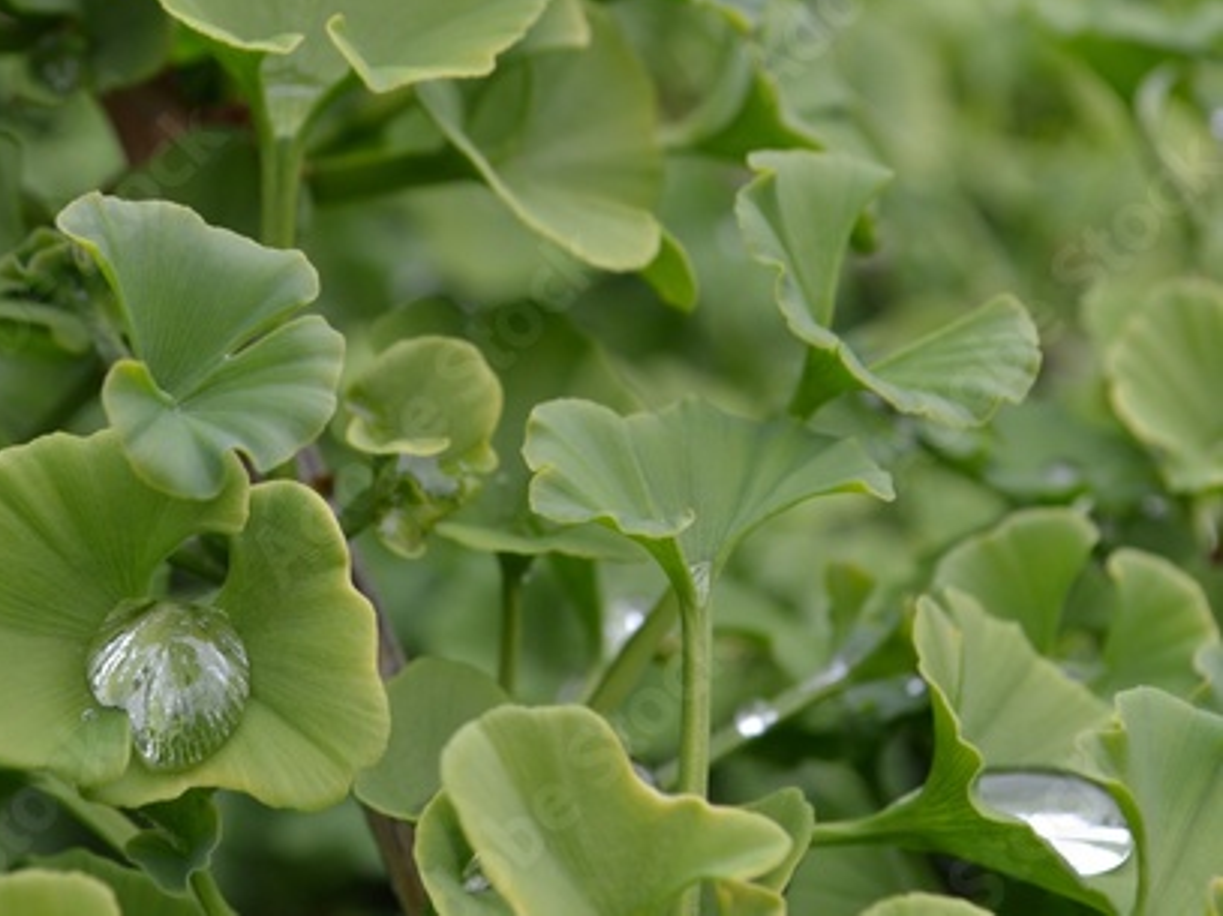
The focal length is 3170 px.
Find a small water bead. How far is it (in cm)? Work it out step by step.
Position in the image: (172, 677)
Edge pixels: (127, 605), (214, 749)
Apparent span = √((214 - 127)² + (749 - 605)²) = 168 px
True span ≈ 1.4 cm
Distance = focal length · true span / apparent span = 3170 · 1.4 / 168 = 26.4 cm
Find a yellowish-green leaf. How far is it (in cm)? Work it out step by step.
Position in the image: (205, 343)
Edge pixels: (133, 202), (271, 467)
Apparent span = √((271 - 133)² + (467 - 202)²) = 299 px
True span ≈ 2.5 cm
Distance = focal length · true span / apparent span = 3170 · 2.5 / 299 = 26.5 cm
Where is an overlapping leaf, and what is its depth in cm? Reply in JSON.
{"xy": [61, 590], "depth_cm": 26.8}
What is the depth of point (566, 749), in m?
0.256
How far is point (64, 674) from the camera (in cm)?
26.7
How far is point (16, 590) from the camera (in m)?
0.266
